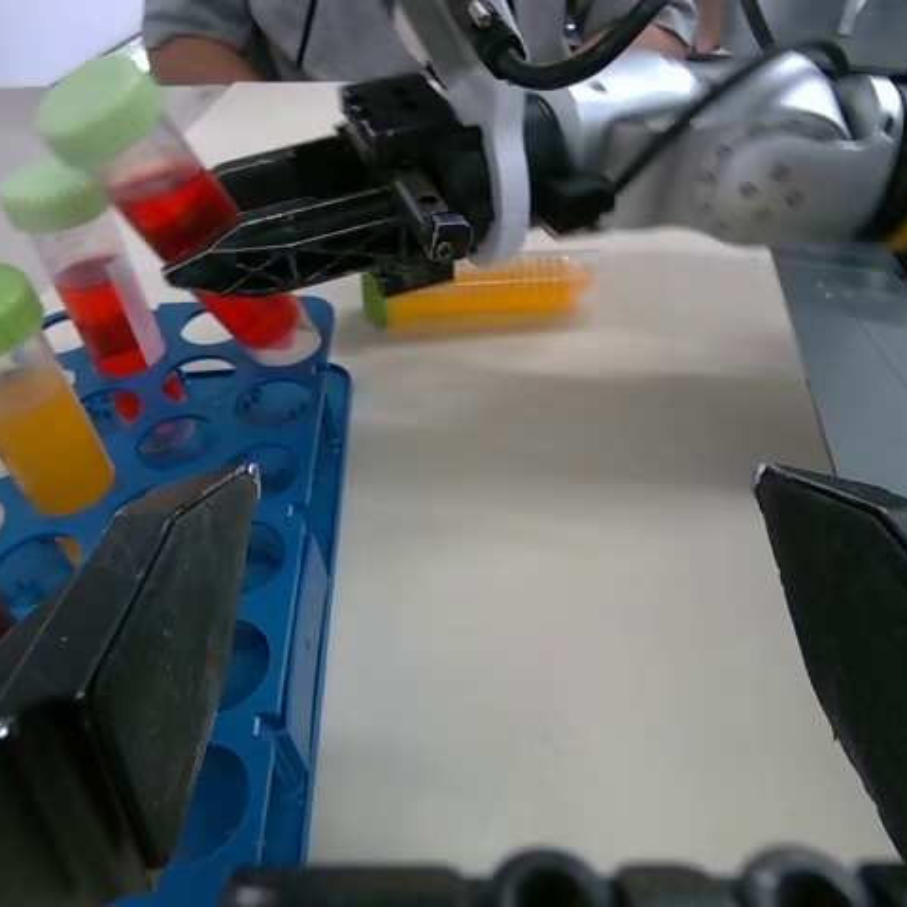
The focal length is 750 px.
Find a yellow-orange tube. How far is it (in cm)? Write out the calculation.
Pixel: (479, 295)
Edge pixels: (366, 306), (588, 288)
Apparent size = √((588 − 366)² + (306 − 288)²) = 223 px
Physical size ≈ 10.9 cm
Depth = focal length × physical size ÷ apparent size = 750 × 10.9 ÷ 223 = 36.7 cm
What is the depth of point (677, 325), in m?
0.356
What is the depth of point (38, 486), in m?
0.227
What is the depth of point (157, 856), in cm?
6.9
